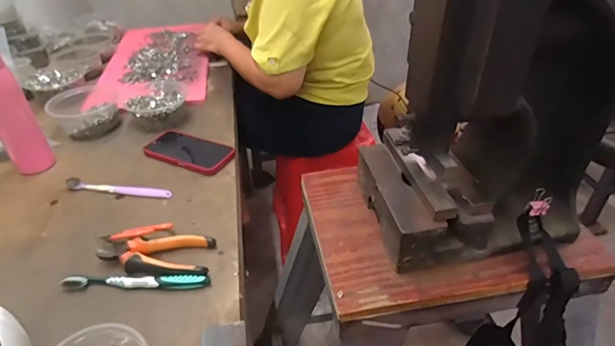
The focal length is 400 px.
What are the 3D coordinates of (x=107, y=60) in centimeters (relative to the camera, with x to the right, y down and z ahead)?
(-53.8, -30.4, 106.6)

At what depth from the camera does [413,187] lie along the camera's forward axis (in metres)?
0.563

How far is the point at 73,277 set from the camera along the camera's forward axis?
1.636 ft

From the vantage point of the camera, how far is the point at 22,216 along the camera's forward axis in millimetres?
613

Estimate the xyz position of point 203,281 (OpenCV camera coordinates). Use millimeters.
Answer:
(-131, 137, 498)

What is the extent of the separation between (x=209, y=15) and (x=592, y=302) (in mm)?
1731

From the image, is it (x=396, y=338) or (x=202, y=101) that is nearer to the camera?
(x=396, y=338)

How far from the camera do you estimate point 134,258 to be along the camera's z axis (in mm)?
513

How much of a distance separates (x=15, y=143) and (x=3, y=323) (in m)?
0.393

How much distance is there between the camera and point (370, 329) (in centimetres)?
53.1

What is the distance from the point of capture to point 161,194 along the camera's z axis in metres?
0.639

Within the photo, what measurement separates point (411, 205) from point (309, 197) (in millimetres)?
198

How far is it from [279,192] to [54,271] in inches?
38.34

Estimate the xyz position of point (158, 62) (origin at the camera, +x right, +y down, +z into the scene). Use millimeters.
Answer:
(-386, -286, 1025)

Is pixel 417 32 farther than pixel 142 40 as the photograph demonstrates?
No

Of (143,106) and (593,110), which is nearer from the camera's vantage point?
(593,110)

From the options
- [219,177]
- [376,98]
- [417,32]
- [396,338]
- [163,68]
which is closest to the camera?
[417,32]

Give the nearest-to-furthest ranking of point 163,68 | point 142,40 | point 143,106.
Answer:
point 143,106 → point 163,68 → point 142,40

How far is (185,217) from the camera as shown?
60.7cm

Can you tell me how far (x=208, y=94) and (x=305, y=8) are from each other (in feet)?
0.966

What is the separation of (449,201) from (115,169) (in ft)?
1.850

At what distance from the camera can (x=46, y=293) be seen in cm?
49.0

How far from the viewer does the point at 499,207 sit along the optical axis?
0.579m
